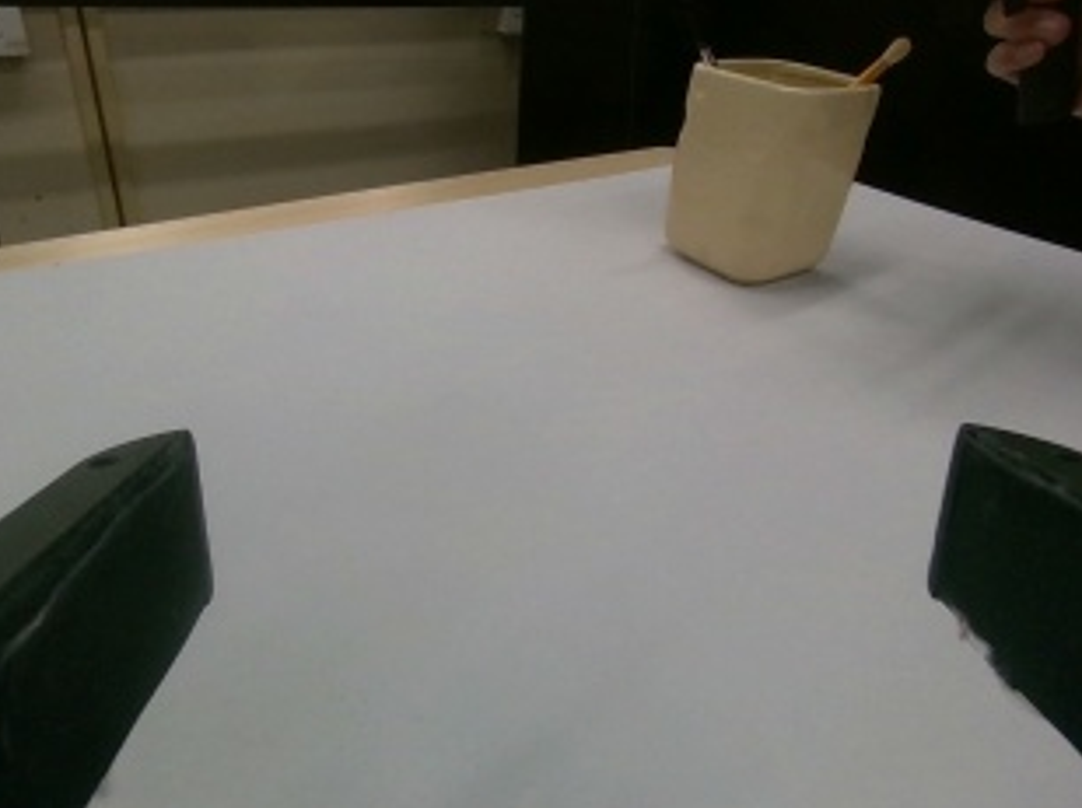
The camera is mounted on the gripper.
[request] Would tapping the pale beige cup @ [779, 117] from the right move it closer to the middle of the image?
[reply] yes
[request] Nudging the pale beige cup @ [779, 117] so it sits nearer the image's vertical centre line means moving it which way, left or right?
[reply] left
